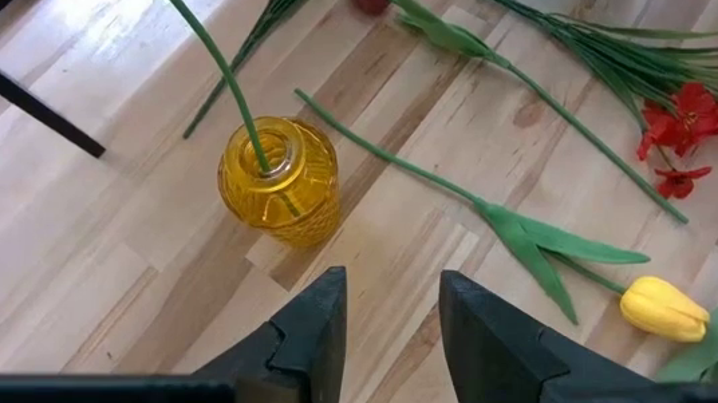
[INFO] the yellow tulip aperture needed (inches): 1.2
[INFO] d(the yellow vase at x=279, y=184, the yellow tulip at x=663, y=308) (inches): 9.4
